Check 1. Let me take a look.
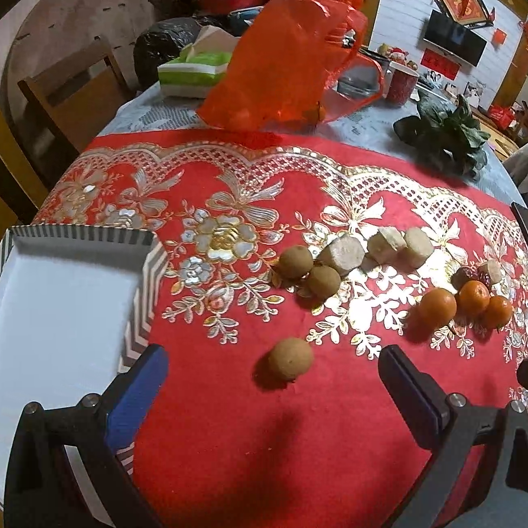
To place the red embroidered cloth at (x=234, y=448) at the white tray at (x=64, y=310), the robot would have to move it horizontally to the left in the image.
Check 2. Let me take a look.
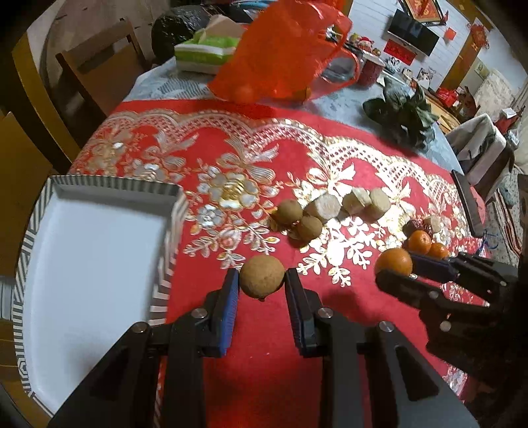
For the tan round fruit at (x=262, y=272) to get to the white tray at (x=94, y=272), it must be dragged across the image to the left.
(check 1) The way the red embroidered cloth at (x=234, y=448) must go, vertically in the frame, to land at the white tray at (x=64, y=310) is up.
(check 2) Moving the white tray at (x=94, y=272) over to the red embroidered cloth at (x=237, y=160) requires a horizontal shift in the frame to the right.
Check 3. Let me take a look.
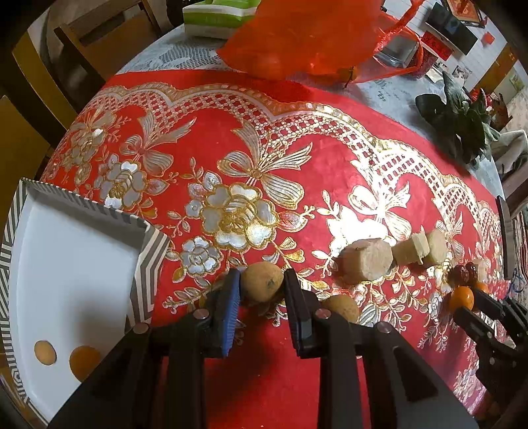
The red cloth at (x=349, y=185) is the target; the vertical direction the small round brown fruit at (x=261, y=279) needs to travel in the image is up.
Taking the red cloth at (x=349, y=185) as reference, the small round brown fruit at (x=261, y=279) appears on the left side in the photo.
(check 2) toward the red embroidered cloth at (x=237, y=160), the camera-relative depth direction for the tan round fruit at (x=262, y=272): farther
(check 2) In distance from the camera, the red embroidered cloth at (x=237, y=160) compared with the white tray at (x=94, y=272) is farther.
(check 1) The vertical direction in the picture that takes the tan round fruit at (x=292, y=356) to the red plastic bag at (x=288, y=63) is up.
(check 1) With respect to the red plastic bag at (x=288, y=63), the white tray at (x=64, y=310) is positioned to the left in the frame.
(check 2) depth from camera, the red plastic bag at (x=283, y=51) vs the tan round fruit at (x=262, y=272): farther
